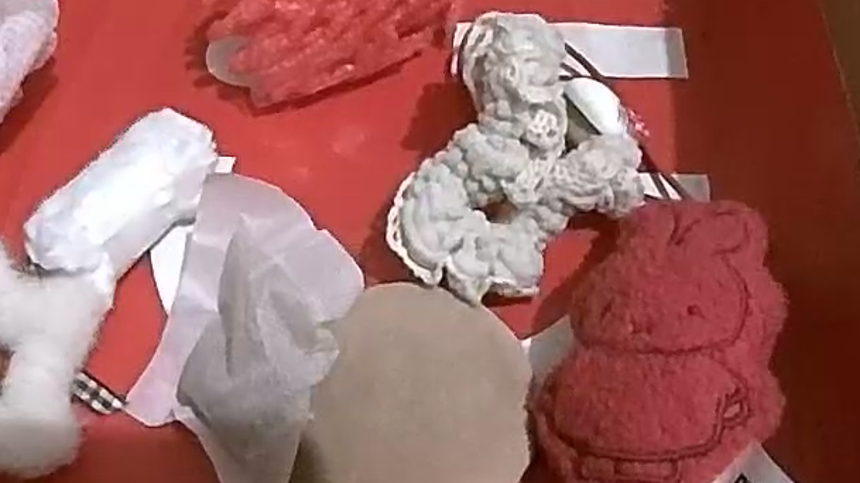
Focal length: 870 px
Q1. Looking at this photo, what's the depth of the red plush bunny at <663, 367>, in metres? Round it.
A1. Around 0.15 metres.

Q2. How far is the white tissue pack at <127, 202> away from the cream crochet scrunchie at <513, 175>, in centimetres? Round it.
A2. Around 9 centimetres.

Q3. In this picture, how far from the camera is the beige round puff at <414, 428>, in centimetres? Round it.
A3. Around 17 centimetres.

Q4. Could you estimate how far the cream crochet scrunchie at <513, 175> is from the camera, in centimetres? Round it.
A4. Around 18 centimetres.

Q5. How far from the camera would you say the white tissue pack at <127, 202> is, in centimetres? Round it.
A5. Around 19 centimetres.

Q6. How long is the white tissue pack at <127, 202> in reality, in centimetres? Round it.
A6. Around 5 centimetres.

